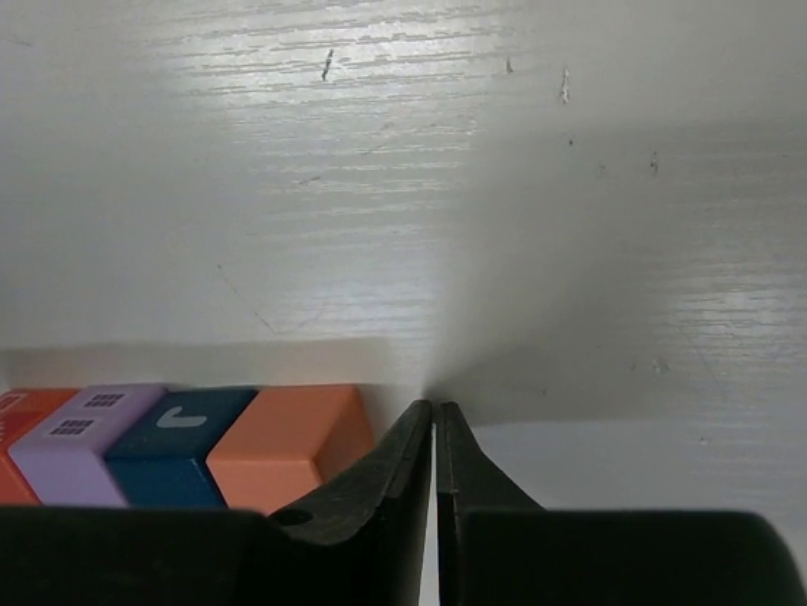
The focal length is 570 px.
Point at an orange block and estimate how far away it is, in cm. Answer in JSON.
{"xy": [292, 432], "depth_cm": 13.8}
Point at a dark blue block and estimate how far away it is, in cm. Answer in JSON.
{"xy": [176, 432], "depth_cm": 14.5}
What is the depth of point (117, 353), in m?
0.163
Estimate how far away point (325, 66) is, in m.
0.111
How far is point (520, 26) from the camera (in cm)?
10.1
